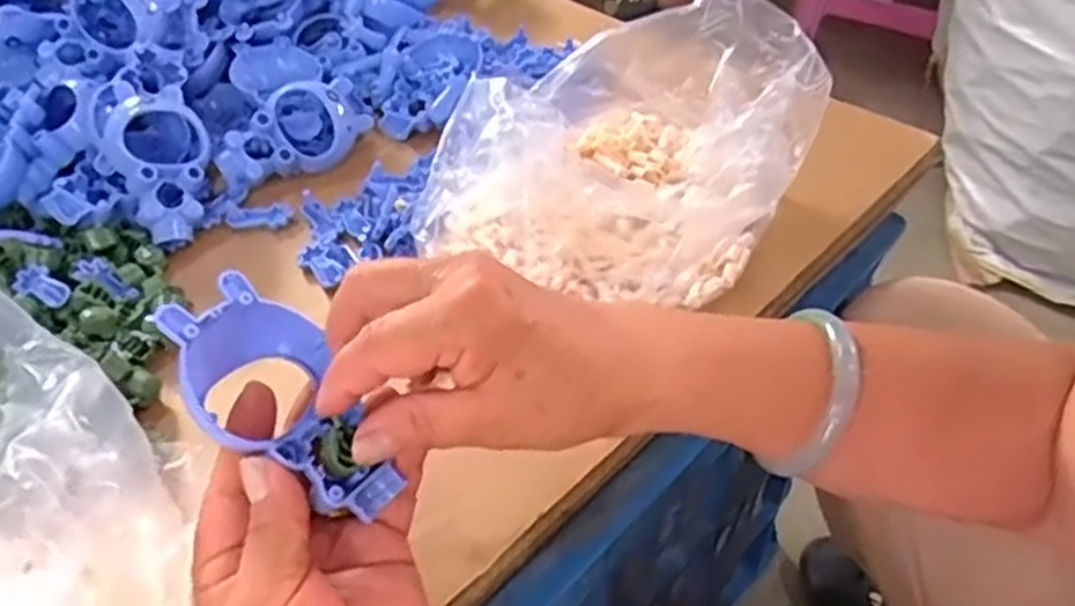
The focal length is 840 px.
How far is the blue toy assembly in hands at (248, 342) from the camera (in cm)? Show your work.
Edge pixels: (226, 270), (365, 522)
Actual size ≈ 10.6 cm
Size in pixels = √((365 − 226)² + (522 − 270)²) = 288 px
Depth = focal length × actual size ÷ size in pixels = 840 × 10.6 ÷ 288 = 30.9 cm
